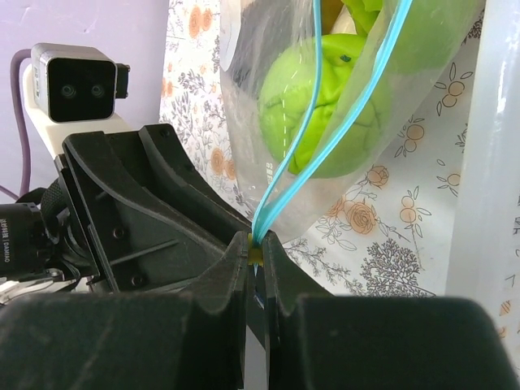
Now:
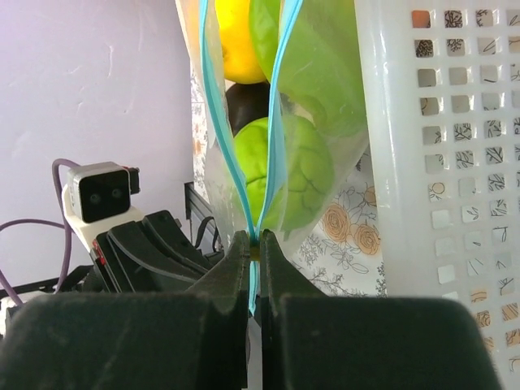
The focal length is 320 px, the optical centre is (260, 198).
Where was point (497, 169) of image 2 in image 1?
out of view
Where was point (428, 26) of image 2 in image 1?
out of view
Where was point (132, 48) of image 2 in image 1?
out of view
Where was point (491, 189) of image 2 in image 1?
out of view
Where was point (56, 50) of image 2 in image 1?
out of view
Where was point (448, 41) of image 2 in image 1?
out of view
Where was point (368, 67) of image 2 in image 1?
[491, 40]
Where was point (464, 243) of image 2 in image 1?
out of view
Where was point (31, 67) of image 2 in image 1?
out of view
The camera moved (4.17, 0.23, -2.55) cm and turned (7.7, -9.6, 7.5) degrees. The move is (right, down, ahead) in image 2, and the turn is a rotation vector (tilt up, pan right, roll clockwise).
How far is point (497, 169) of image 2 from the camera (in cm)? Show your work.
Same point in image 1: out of view, so can't triangulate
Depth by eye: about 12.3 cm
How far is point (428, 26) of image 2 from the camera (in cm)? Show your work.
Same point in image 1: out of view, so can't triangulate
Depth by eye: about 11.5 cm
